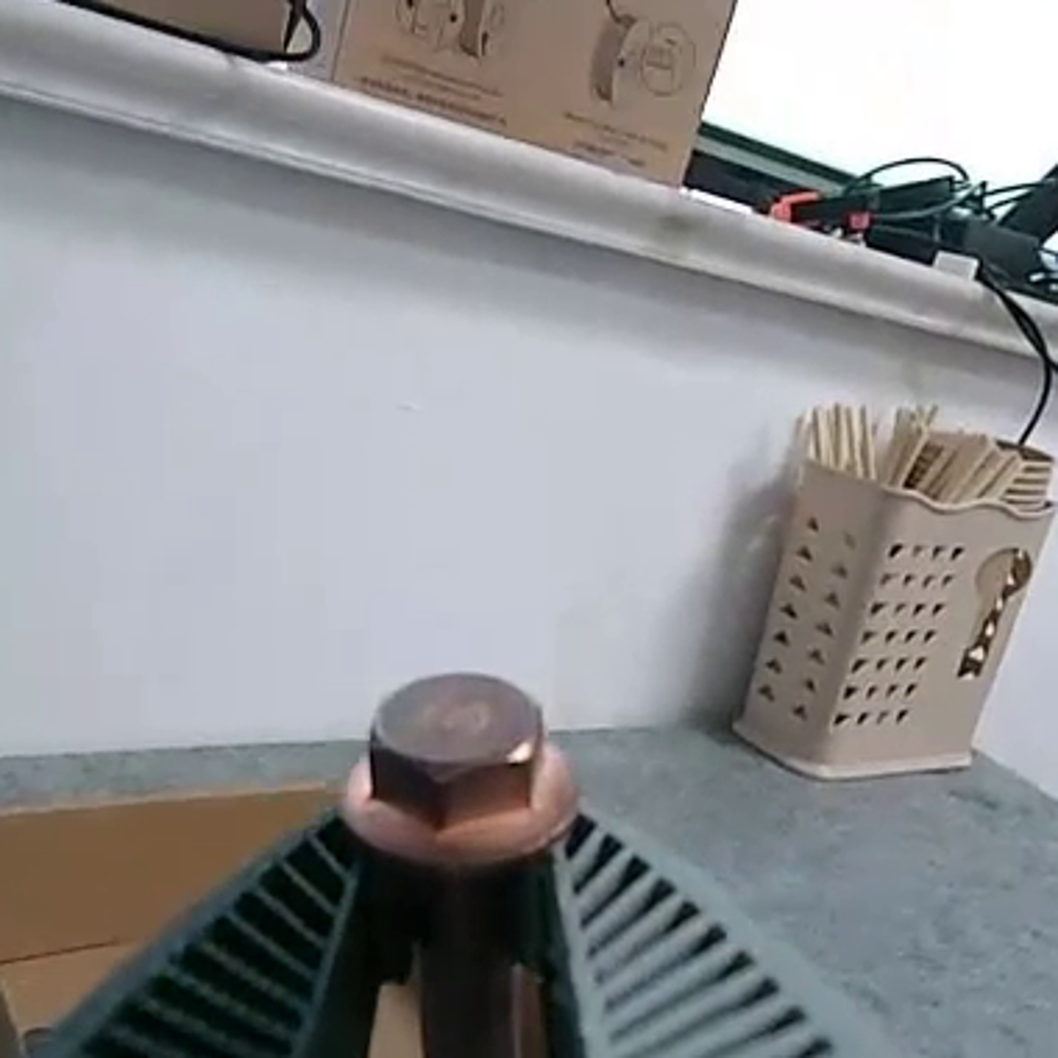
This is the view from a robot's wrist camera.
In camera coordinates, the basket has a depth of 26.0 inches.
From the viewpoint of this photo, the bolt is 4.3 inches away.
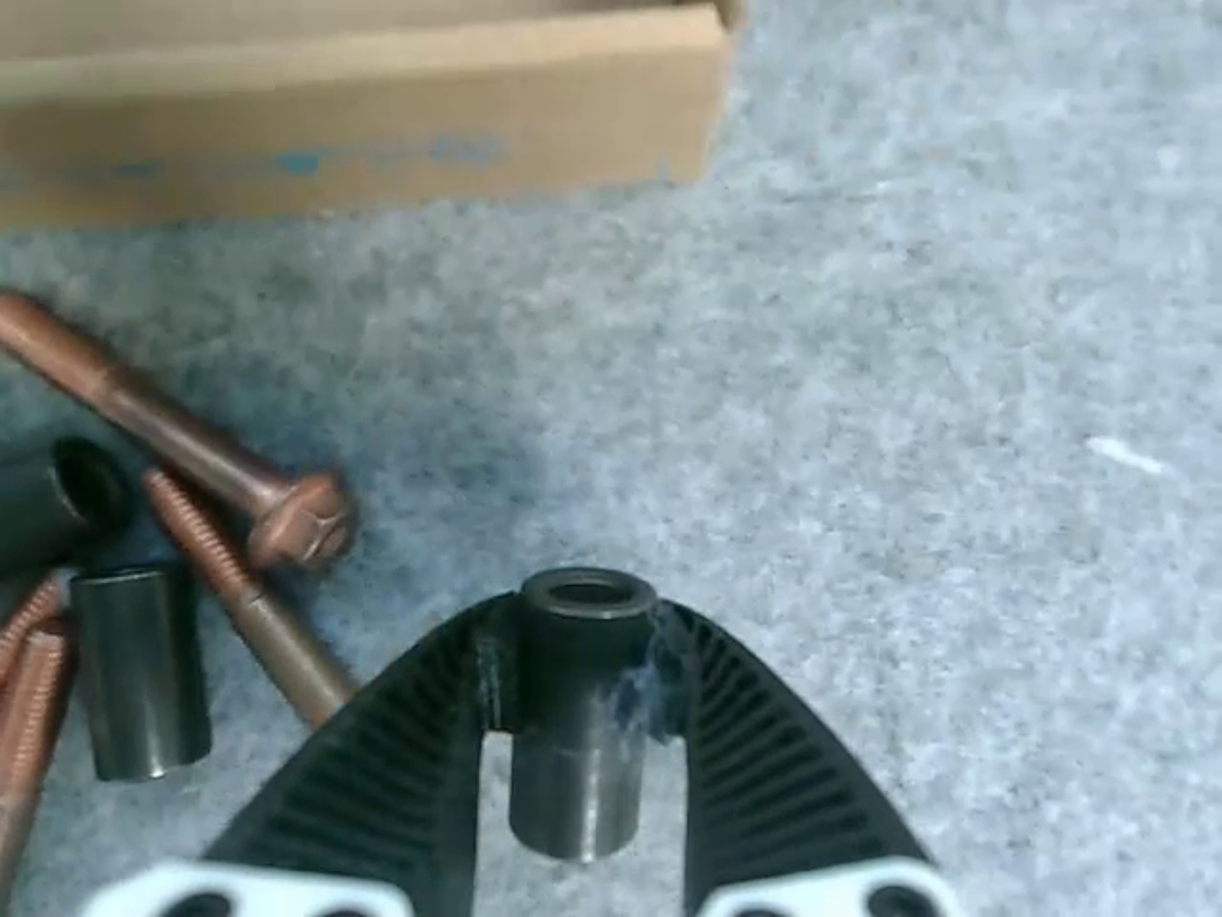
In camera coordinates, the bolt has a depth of 5.7 inches.
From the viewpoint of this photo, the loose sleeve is 5.5 inches away.
